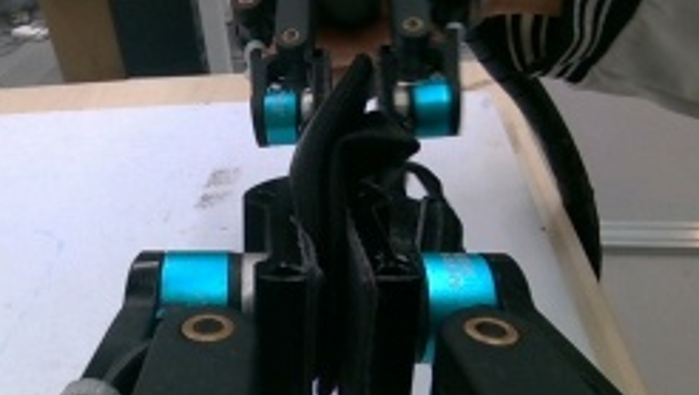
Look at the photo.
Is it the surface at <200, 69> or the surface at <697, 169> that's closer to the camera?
the surface at <697, 169>

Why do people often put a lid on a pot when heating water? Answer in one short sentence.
A lid keeps heat in, so the water boils sooner.

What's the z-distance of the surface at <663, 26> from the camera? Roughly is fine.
roughly 305mm

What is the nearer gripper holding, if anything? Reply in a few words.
A black, fabric-like item

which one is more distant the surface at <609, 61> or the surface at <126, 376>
the surface at <609, 61>

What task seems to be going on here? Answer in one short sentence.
Two grippers seem to be handling a soft item together, perhaps passing it from one to the other.

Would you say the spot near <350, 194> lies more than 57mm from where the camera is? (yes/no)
yes

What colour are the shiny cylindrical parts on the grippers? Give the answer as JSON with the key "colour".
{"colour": "blue"}

